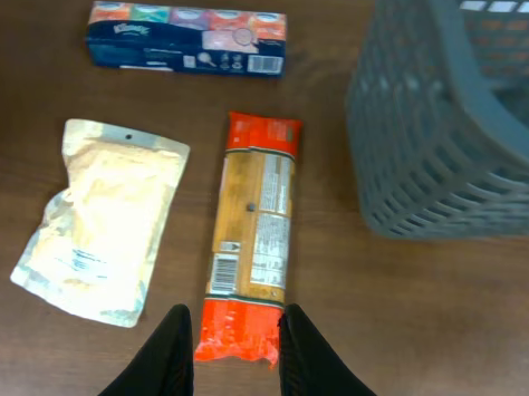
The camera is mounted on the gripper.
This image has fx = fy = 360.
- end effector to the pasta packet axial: 28 centimeters
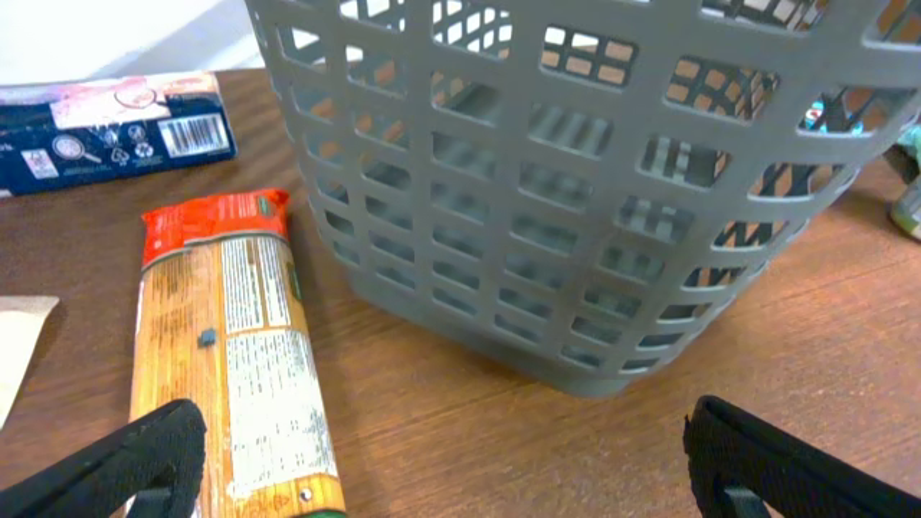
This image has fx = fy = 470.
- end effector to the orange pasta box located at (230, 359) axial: 11 centimeters
